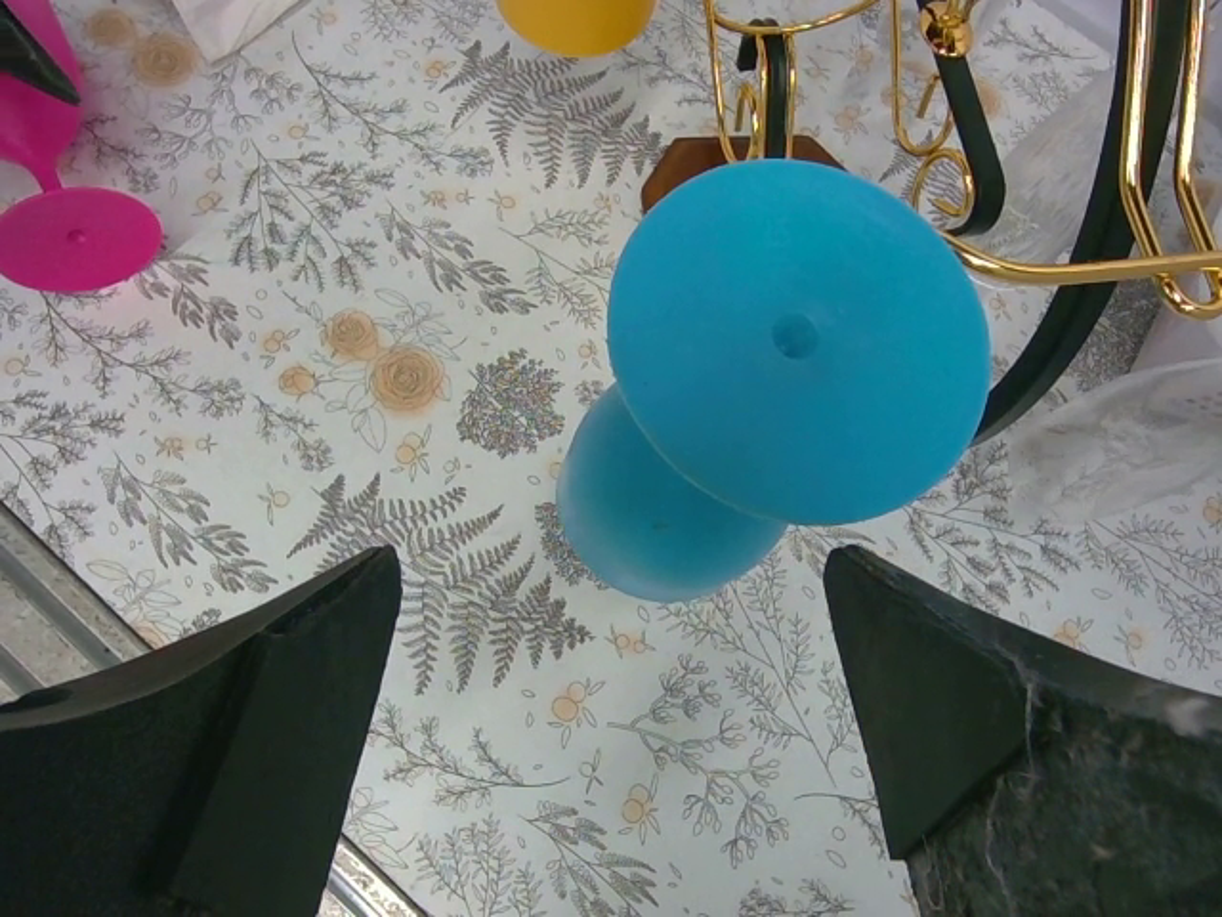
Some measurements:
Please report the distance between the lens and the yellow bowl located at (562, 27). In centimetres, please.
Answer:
33.7 centimetres
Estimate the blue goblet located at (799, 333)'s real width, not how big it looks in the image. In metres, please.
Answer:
0.069 metres
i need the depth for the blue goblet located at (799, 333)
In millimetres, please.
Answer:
144 millimetres
